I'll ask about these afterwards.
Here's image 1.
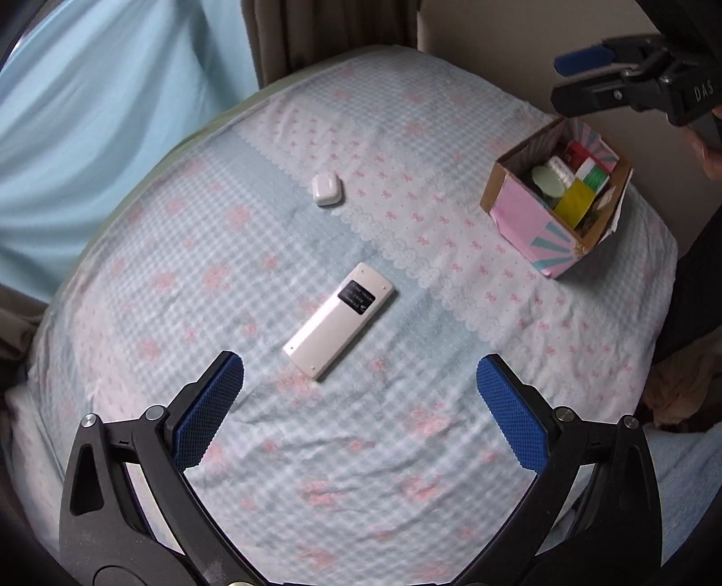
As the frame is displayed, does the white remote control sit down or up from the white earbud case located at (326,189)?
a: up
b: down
b

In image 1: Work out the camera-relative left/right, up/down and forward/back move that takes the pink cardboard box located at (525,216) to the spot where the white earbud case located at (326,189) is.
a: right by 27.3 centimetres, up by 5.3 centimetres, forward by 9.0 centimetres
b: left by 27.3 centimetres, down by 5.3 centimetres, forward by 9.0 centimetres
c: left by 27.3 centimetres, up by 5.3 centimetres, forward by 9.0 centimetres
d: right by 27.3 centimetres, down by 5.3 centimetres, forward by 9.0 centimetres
c

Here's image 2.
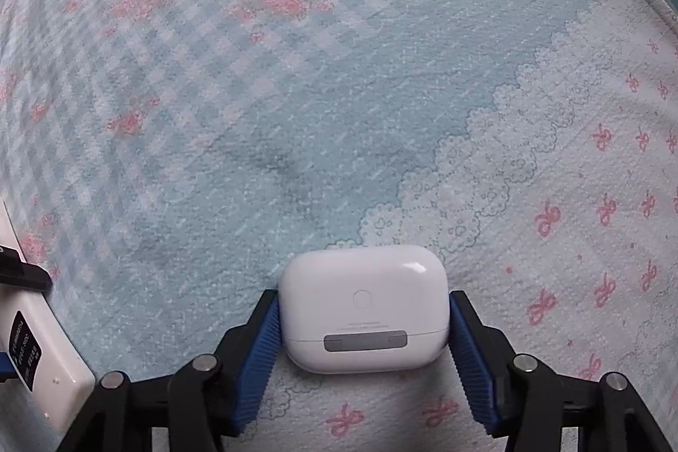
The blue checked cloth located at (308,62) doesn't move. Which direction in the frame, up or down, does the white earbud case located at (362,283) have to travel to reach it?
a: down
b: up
b

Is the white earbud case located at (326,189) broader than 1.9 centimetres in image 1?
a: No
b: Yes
b

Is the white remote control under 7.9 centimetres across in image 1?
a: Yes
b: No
a

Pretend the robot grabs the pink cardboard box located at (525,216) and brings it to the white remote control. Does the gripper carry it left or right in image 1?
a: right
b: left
b

